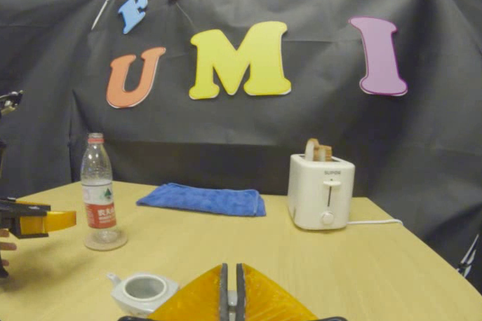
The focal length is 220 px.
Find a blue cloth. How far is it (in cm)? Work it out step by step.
Pixel: (238, 202)
Edge pixels: (146, 195), (264, 204)
Apparent size = sqrt((264 - 146)^2 + (204 - 195)^2) = 118 px
Actual size: about 35.2 cm
Distance = focal length * actual size / apparent size = 220 * 35.2 / 118 = 65.6 cm
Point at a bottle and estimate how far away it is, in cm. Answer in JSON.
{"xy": [107, 237], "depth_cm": 35.8}
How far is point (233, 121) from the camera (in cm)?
70.7
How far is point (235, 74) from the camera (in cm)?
68.6
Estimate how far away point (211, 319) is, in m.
0.077
